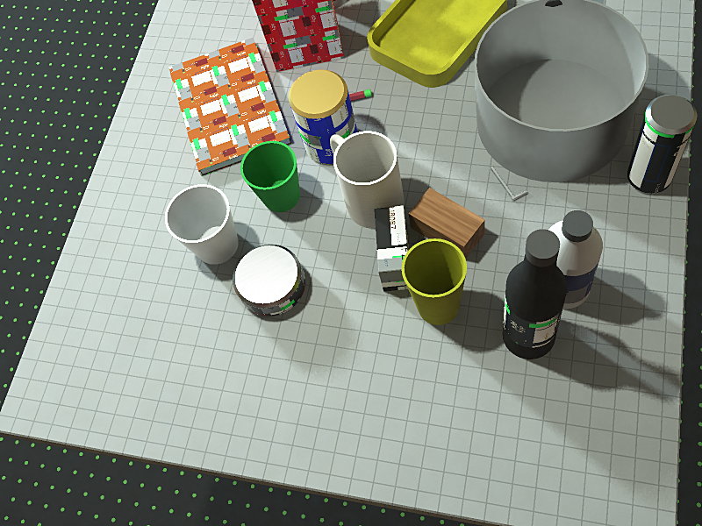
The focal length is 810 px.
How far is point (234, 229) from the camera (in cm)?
101.1
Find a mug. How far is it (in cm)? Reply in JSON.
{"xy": [364, 167], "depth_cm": 102.5}
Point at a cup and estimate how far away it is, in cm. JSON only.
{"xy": [201, 222], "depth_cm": 103.9}
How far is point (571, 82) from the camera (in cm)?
107.4
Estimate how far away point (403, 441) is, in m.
0.903
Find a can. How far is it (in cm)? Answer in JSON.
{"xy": [268, 280], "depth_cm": 97.4}
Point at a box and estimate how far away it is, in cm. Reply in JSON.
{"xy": [391, 245], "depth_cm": 94.7}
